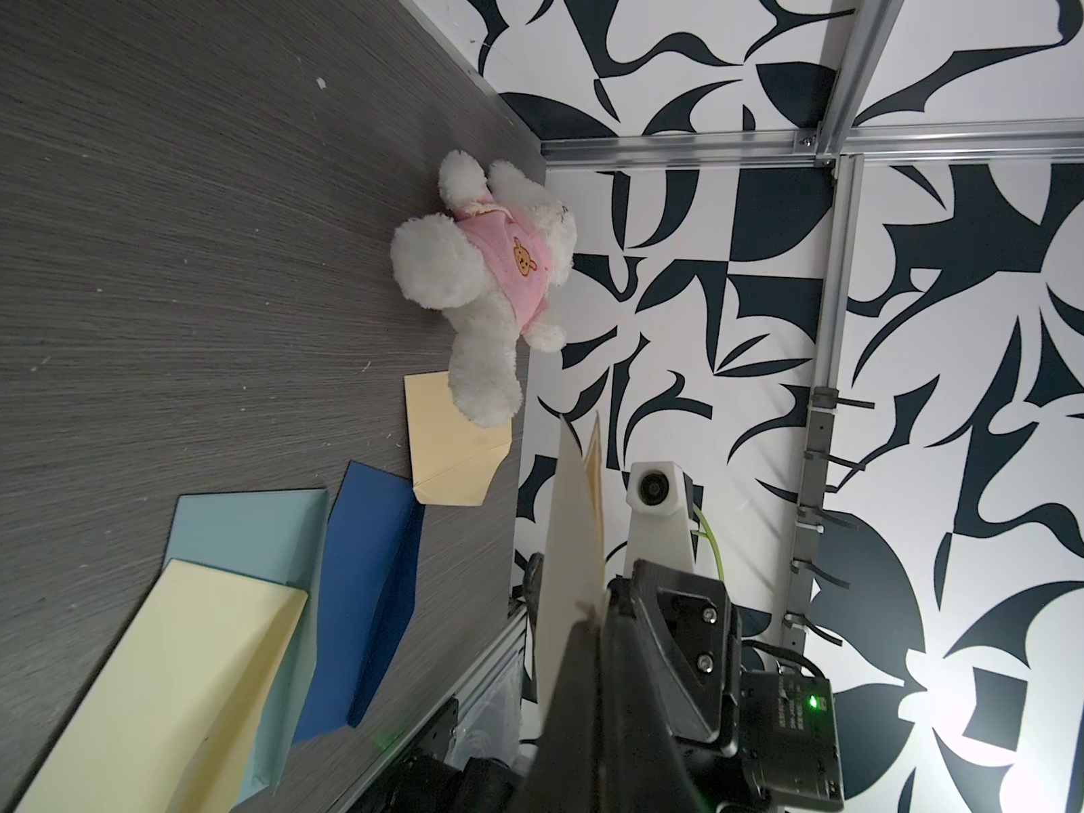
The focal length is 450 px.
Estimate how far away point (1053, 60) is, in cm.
45.2
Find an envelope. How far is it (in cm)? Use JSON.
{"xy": [255, 534], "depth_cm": 33.5}
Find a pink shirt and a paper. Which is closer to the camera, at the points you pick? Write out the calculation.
Pink shirt: at (517, 258), depth ≈ 50.1 cm
Paper: at (156, 740), depth ≈ 28.8 cm
Depths: 28.8 < 50.1
Closer: paper
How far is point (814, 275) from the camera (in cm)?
66.7
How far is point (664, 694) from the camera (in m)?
0.19
